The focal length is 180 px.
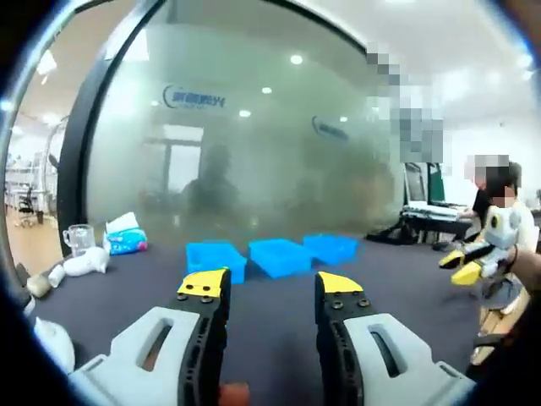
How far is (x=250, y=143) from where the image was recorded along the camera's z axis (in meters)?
0.63

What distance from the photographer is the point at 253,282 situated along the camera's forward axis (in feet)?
1.16

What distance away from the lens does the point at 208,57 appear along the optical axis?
0.53 meters

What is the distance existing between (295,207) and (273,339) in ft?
1.88

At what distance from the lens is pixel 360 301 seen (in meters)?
0.07

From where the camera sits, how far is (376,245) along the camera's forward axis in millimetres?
636

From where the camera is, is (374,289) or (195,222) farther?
(195,222)

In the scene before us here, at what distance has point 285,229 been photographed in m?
0.71

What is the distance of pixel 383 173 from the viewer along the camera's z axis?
1034mm

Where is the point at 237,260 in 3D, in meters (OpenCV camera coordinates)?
(-0.079, 0.131, 0.346)

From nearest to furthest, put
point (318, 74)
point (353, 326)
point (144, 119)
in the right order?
1. point (353, 326)
2. point (144, 119)
3. point (318, 74)

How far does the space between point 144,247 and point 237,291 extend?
33.0 cm

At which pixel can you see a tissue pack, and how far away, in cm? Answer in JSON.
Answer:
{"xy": [128, 241], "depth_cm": 36.2}

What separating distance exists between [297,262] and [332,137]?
2.126ft

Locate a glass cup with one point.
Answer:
(78, 239)

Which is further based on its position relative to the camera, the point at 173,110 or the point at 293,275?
the point at 173,110

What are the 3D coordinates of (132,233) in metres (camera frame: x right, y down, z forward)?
(-0.411, 0.103, 0.382)

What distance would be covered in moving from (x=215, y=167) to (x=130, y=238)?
0.36 m

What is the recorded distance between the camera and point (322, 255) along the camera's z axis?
48.5 centimetres
